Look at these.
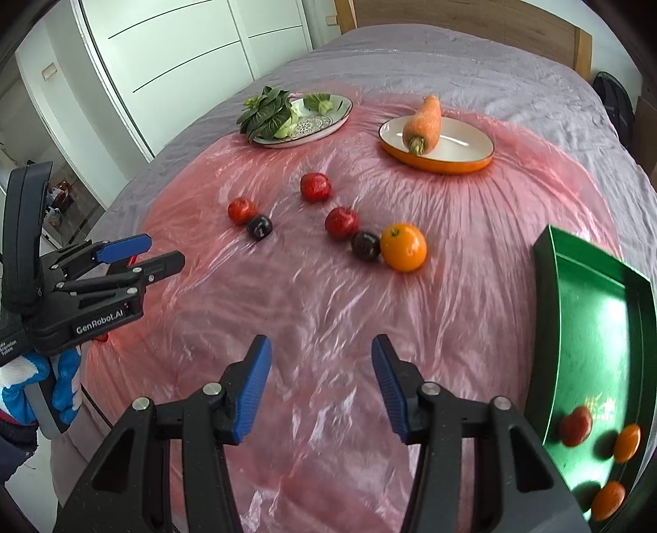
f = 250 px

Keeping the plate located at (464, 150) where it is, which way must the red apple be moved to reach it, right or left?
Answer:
right
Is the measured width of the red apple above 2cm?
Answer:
Yes
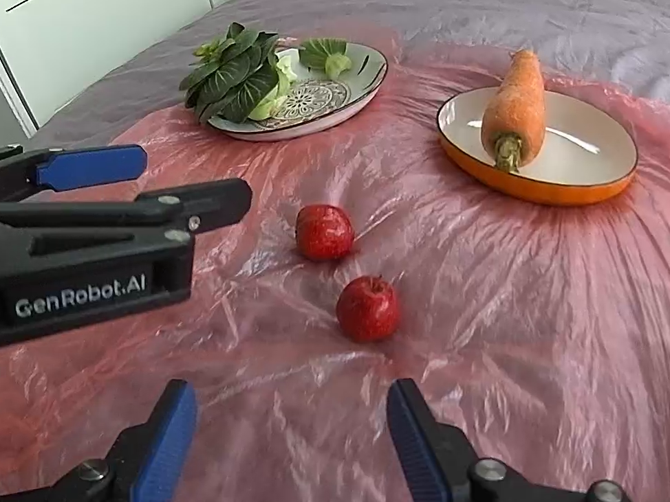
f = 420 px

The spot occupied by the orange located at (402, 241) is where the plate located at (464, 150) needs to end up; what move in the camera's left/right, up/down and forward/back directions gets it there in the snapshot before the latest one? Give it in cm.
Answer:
left 13.4, then down 14.6, then back 8.6
